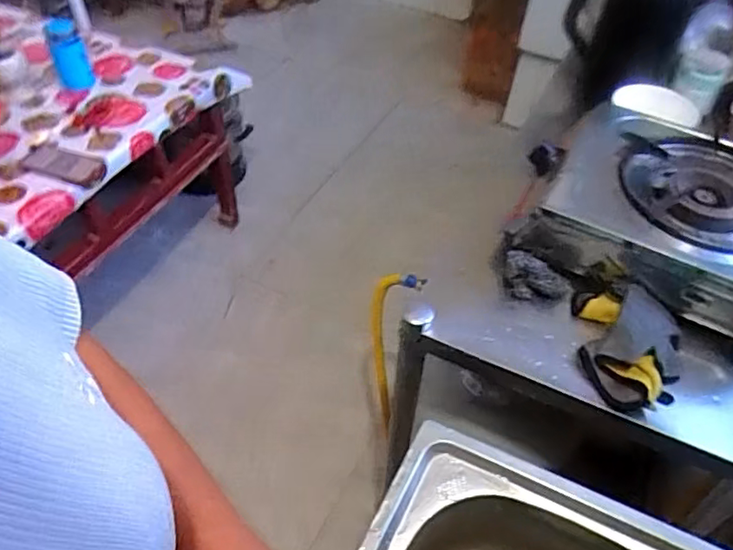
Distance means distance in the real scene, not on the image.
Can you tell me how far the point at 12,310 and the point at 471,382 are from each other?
726 mm

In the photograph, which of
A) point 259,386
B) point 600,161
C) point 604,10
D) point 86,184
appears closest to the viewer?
point 600,161

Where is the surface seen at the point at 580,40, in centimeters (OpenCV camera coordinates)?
(39.8, -43.5, 106.8)

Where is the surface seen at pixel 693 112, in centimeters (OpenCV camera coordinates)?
(58.1, -28.9, 101.2)

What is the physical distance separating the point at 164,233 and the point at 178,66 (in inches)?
20.42

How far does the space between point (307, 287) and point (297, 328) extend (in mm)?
170

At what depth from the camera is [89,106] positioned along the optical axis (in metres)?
1.437

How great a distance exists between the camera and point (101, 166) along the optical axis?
1276 millimetres

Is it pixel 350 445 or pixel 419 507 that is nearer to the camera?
pixel 419 507

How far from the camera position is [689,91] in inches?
39.17

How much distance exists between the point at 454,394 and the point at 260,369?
2.546ft

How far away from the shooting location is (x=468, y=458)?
60.4 centimetres

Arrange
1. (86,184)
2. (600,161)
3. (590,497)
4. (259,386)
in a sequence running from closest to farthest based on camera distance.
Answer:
(590,497)
(600,161)
(86,184)
(259,386)

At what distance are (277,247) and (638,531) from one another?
146.6 centimetres

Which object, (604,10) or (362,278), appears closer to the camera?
(604,10)

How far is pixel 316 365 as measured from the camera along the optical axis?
1.552m

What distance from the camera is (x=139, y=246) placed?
5.992 ft

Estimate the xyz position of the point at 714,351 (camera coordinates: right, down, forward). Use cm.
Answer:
(43.1, 9.5, 70.5)

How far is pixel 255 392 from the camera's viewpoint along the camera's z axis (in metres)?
1.483

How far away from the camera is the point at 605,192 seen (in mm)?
754

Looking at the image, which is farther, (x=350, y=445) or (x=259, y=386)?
(x=259, y=386)

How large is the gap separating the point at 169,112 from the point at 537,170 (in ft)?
3.183

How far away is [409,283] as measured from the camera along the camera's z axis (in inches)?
40.18
